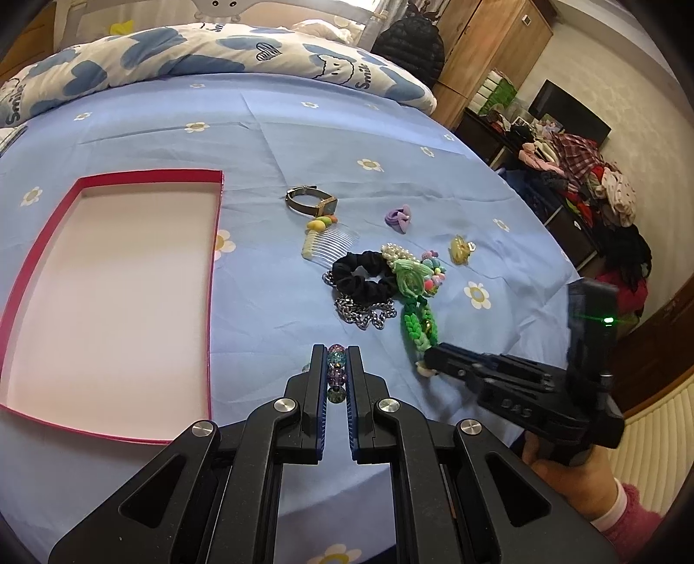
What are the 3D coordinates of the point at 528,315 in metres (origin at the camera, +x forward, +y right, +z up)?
(0.343, 0.307, -0.047)

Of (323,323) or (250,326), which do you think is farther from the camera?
(323,323)

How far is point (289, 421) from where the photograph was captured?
7.2cm

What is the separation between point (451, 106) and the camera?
1728 mm

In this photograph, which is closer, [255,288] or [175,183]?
[255,288]

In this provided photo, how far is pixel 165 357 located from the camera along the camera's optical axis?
16.4cm

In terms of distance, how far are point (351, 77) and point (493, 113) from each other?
152.4 cm

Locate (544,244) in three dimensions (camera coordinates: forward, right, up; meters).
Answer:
(0.558, 0.571, 0.111)

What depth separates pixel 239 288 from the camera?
0.224 meters

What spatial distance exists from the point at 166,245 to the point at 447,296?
31.5 cm

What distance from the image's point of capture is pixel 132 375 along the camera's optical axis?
0.145m

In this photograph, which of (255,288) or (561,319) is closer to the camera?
(255,288)

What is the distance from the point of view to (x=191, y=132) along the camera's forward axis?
0.359 meters

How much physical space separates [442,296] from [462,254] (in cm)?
9.4

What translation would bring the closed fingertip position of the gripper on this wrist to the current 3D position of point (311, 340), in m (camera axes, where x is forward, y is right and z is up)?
(0.085, -0.019, -0.010)

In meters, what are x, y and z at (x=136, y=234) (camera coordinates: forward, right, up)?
(0.217, -0.203, 0.053)

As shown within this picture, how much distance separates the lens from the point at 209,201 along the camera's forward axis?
27.7 centimetres

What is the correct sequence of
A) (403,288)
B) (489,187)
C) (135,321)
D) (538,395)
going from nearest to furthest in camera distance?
(538,395)
(135,321)
(403,288)
(489,187)

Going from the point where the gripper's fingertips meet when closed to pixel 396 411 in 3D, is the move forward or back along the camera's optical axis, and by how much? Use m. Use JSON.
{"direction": "back", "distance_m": 0.056}

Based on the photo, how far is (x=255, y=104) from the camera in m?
0.496

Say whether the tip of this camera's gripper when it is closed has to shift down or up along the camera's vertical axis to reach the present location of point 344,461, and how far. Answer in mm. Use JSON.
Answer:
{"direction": "down", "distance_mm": 87}

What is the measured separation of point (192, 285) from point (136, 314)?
57 millimetres

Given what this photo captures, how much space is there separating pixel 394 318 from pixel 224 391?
0.170m

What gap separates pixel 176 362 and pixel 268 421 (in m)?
0.136

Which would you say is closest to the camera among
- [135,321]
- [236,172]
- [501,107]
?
[135,321]

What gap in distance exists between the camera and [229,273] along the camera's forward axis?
23.0 cm

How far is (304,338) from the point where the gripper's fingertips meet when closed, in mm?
88
